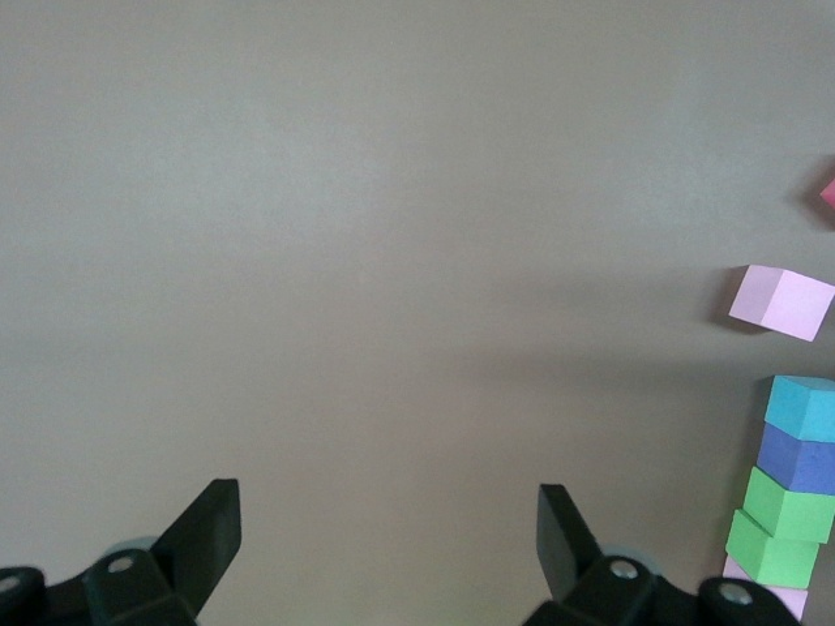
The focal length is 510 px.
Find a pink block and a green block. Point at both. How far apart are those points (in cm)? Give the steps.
Pink block: at (784, 300), depth ≈ 52.3 cm
Green block: at (799, 515), depth ≈ 56.5 cm
Difference in the image plane ≈ 24.6 cm
Depth difference = 56.5 - 52.3 = 4.2 cm
Straight-line distance = √(difference in the image plane² + depth difference²) = √(24.6² + 4.2²) = 25.0 cm
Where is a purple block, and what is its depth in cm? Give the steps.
Position in the image: (801, 466)
Edges: (791, 489), (805, 441)
Size in pixels = √((805 - 791)² + (489 - 441)²) = 50 px
Real size ≈ 5.6 cm
Distance from the camera = focal length × real size / size in pixels = 510 × 5.6 / 50 = 57.1 cm
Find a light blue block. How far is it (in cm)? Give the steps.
Position in the image: (801, 403)
Edges: (799, 439), (803, 377)
Size in pixels = √((803 - 799)² + (439 - 377)²) = 62 px
Real size ≈ 6.9 cm
Distance from the camera = focal length × real size / size in pixels = 510 × 6.9 / 62 = 56.8 cm
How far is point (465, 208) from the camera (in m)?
0.57
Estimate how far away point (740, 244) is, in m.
0.57
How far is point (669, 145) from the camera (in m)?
0.56
